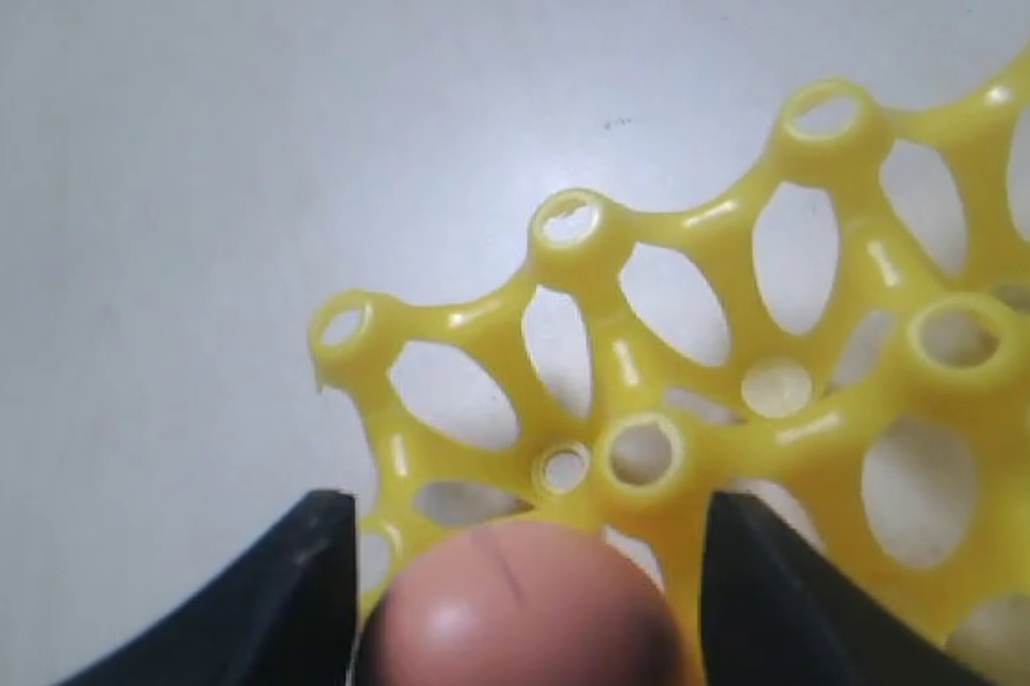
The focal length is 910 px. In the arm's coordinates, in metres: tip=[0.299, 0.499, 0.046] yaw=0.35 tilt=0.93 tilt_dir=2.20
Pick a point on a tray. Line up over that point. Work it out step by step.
Tray: at (875, 409)
Spot straight below the gripper: (535, 554)
Offset right in the image ≈ 0.047 m
Offset up in the image ≈ 0.026 m
Image right, in the arm's axes = (cos(yaw), sin(yaw)) = (cos(0.35), sin(0.35)) = (0.939, 0.343)
Image up, in the arm's axes = (-sin(yaw), cos(yaw)) = (-0.343, 0.939)
Move = offset right × image right + offset up × image up = 0.047 × (0.939, 0.343) + 0.026 × (-0.343, 0.939) = (0.035, 0.041) m
Target = tip + move = (0.299, 0.499) + (0.035, 0.041) = (0.334, 0.540) m
Distance to move = √(0.035² + 0.041²) = 0.054 m
Lined up before the move (within 0.02 m)? 0.054 ≥ 0.02, so no
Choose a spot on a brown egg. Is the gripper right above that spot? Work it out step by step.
Brown egg: at (515, 657)
Spot straight below the gripper: (535, 554)
Offset right in the image ≈ 0.003 m
Offset up in the image ≈ -0.016 m
Image right, in the arm's axes = (cos(yaw), sin(yaw)) = (cos(0.35), sin(0.35)) = (0.939, 0.343)
Image up, in the arm's axes = (-sin(yaw), cos(yaw)) = (-0.343, 0.939)
Move = offset right × image right + offset up × image up = 0.003 × (0.939, 0.343) + (-0.016) × (-0.343, 0.939) = (0.008, -0.014) m
Target = tip + move = (0.299, 0.499) + (0.008, -0.014) = (0.307, 0.485) m
Distance to move = √(0.008² + (-0.014)²) = 0.016 m
Lined up (within 0.02 m)? 0.016 < 0.02, so yes
